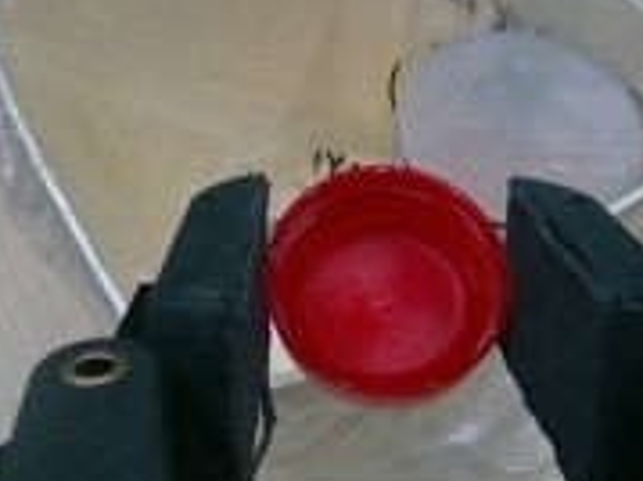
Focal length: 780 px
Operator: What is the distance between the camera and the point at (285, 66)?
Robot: It's roughly 30.1 centimetres from the lens.
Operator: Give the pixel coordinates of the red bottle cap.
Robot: (386, 281)
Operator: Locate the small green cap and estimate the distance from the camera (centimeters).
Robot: I don't see the small green cap anywhere in the frame.
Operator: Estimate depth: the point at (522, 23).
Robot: The depth is 14.5 centimetres.
